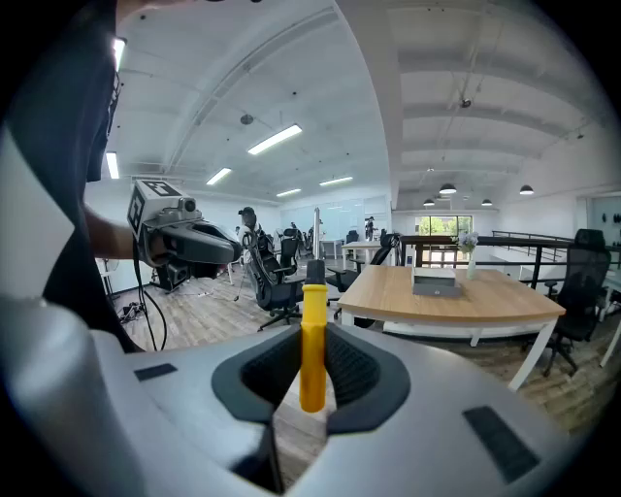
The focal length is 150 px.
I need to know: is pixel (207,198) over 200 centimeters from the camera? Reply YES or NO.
YES.
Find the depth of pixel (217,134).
270 centimeters from the camera.
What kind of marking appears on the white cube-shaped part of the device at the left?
Black-and-white square marker patterns
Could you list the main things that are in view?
In view are a gripper, a yellow object, a wooden-topped table, a grey box, black office chairs, ceiling lights and a railing.
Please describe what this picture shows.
A gripper holds a yellow object upright in a bright, open office with desks, black chairs and a wooden floor, while a person stands at the left with another gripper-like device.
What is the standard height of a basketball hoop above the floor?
The rim of a standard basketball hoop is 10 feet, or about 3.05 metres, above the floor.
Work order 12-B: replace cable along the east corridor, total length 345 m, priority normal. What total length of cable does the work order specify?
345 m
